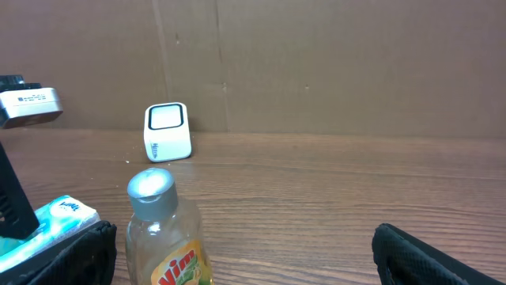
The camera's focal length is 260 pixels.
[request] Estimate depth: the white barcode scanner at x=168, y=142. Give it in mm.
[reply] 510mm
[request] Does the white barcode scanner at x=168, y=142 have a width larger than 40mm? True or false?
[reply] True
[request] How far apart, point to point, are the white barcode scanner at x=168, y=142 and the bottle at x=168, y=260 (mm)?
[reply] 358mm
